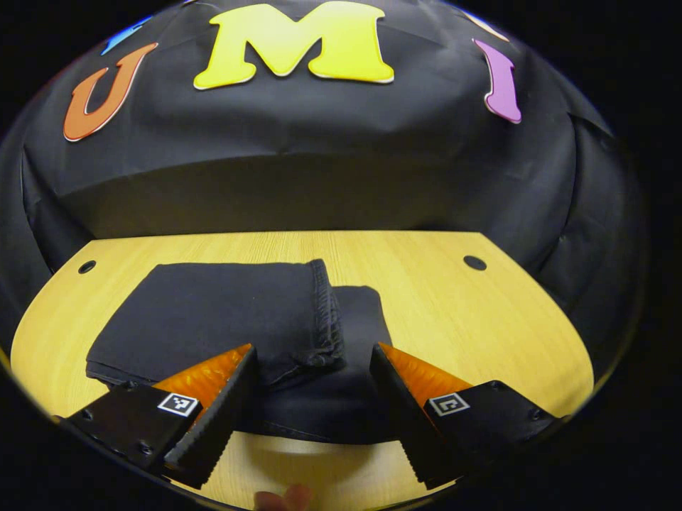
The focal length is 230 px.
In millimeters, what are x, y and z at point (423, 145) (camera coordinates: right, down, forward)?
(144, -211, 326)

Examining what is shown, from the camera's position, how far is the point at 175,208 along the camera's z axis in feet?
1.07

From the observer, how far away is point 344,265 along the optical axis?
1.108 feet

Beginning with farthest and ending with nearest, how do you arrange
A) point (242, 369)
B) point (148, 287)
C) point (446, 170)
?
point (446, 170)
point (148, 287)
point (242, 369)

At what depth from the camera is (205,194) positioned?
323 mm

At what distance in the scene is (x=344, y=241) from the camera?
0.40 m

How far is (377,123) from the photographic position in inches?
11.32

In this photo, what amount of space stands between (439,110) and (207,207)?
450 mm

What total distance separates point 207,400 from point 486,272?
44.1cm

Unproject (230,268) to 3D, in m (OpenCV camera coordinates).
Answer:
(-0.140, 0.019, 0.265)

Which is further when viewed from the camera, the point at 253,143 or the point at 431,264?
the point at 431,264

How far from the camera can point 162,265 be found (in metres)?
0.25

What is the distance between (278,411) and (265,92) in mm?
414

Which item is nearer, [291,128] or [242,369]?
[242,369]

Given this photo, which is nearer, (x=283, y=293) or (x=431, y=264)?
(x=283, y=293)

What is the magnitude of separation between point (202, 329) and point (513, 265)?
55.9cm

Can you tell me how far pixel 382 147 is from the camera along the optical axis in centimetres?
32.0

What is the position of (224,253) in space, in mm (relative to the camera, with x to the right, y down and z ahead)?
(-186, -4, 329)

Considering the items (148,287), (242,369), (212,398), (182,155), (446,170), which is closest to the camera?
(212,398)

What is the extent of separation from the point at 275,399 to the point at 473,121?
0.53 m

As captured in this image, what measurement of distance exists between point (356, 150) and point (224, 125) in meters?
0.21

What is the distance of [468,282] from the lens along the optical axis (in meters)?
0.33

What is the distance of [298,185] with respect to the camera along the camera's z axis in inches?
13.91
